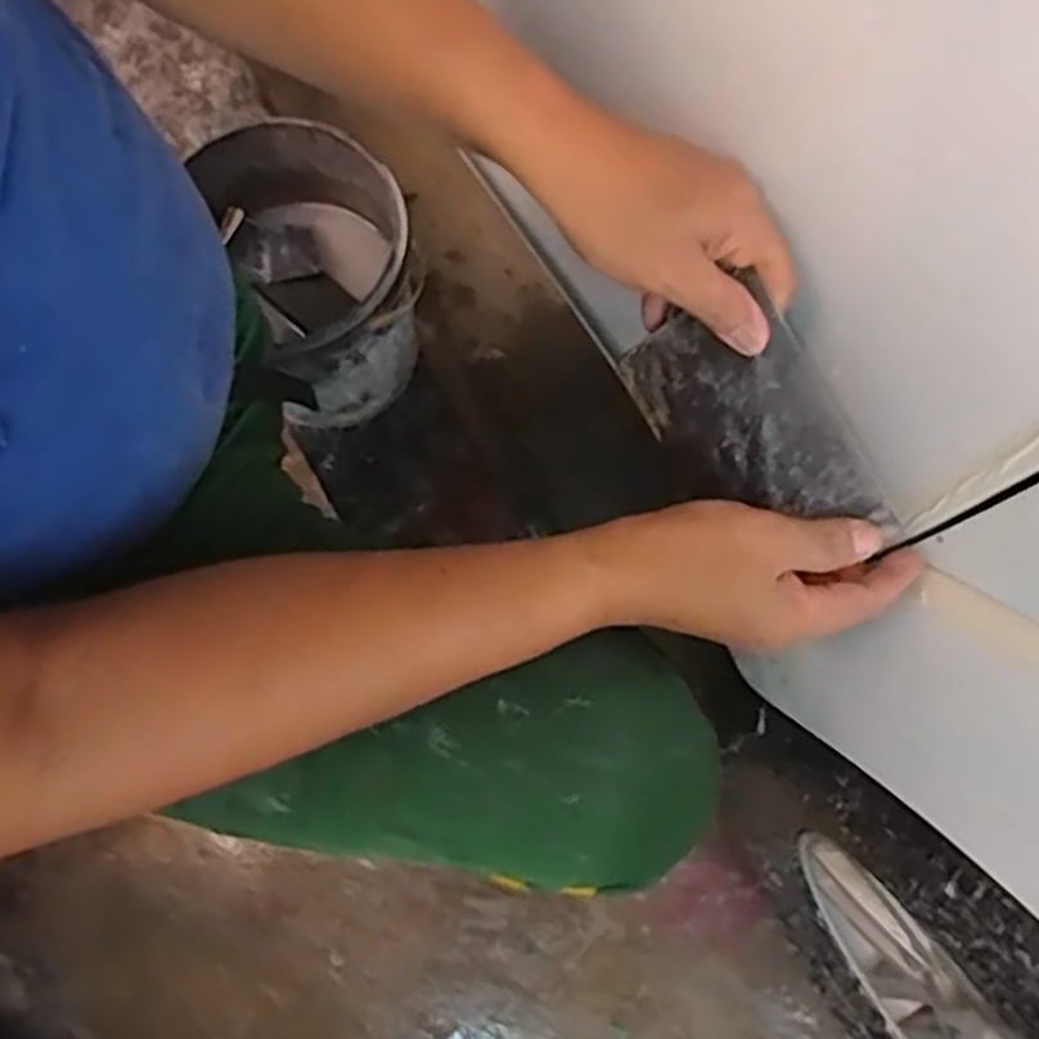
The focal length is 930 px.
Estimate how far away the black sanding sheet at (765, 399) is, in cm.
46.0
